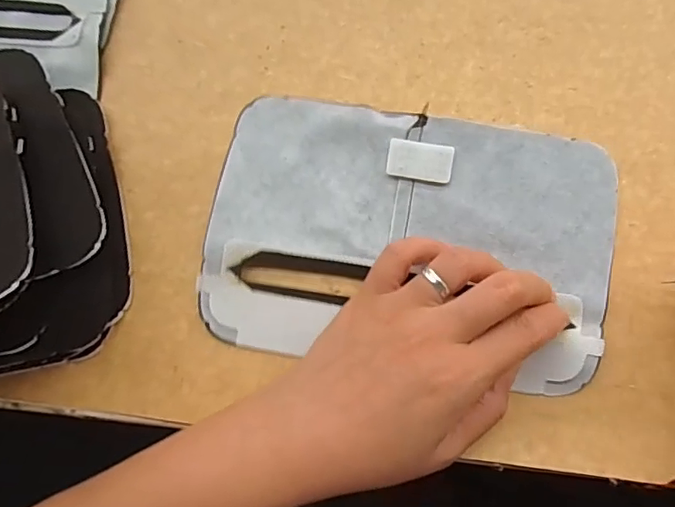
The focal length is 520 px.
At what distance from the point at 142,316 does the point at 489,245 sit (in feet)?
0.584

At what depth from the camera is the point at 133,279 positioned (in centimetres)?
28.0

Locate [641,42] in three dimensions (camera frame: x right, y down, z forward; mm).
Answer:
(157, -109, 249)

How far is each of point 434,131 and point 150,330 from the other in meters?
0.175

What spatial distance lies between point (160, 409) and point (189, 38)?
0.194 metres

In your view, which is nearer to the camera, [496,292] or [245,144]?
[496,292]

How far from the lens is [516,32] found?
0.859ft

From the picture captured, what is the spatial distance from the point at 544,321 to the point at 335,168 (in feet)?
0.418

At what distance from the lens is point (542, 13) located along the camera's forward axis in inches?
10.26

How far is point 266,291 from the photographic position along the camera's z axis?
0.265 meters

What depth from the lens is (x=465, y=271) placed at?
0.218m

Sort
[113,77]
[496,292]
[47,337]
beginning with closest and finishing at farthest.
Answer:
[496,292] < [47,337] < [113,77]

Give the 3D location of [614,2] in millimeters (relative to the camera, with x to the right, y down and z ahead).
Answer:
(145, -131, 254)

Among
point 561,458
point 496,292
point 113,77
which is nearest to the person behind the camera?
point 496,292

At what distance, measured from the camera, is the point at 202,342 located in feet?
0.881

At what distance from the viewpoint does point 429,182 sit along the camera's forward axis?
259 millimetres

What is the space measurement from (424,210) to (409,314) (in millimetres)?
64

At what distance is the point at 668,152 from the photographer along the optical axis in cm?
24.1

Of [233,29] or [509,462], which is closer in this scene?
[509,462]

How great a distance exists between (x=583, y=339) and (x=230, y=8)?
252 millimetres

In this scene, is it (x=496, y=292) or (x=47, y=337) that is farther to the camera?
(x=47, y=337)

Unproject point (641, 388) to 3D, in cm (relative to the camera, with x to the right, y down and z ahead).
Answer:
(14.5, 6.4, 23.3)

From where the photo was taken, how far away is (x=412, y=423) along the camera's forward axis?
20.6 centimetres
